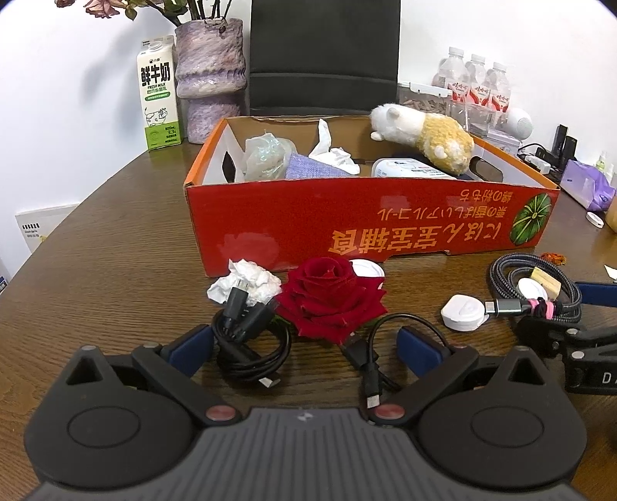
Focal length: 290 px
Can I get the width of the red rose? -> 0.049 m
